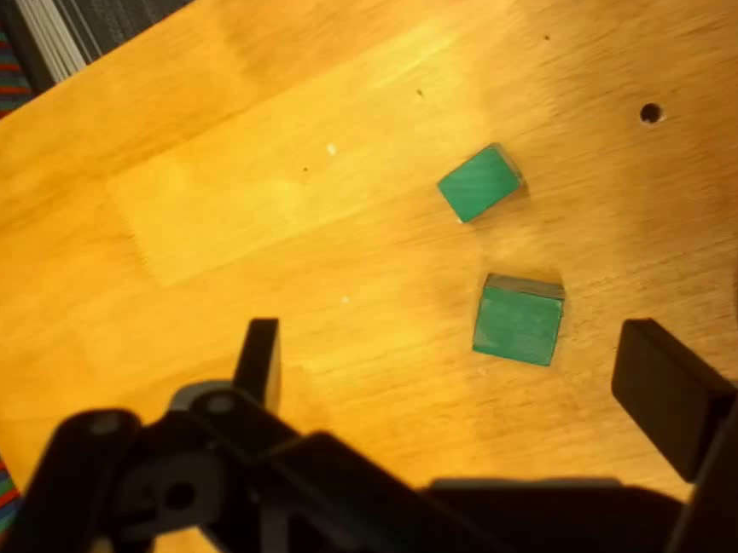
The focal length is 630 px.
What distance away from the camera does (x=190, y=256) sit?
39.8cm

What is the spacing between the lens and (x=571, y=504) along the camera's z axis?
92 millimetres

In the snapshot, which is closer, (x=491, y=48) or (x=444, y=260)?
(x=491, y=48)

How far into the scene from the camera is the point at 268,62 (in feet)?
1.15

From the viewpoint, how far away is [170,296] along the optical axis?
0.41 meters

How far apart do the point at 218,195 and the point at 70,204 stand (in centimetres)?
11.4

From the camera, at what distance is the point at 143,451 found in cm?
10.4

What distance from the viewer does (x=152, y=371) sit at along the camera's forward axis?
1.415 ft

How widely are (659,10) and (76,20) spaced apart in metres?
1.49

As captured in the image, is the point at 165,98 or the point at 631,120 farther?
the point at 165,98

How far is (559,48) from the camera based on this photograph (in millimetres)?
309

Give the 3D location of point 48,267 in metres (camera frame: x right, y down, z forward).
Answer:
(-0.227, -0.007, 0.434)

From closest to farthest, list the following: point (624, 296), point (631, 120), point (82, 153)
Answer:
point (631, 120) < point (624, 296) < point (82, 153)

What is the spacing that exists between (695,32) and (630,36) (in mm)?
27

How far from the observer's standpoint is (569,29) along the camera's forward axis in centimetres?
30.6

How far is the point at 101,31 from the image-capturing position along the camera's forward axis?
1.43 metres

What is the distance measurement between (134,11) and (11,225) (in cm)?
114.3

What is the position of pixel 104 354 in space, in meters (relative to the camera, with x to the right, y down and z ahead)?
(-0.190, 0.056, 0.440)

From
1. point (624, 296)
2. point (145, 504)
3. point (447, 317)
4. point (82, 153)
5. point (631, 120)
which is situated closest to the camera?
point (145, 504)

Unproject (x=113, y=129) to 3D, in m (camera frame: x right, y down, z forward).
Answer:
(-0.161, -0.093, 0.390)

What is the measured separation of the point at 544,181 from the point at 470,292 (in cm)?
7.1

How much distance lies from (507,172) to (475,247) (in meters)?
0.06

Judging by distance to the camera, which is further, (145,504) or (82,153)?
(82,153)
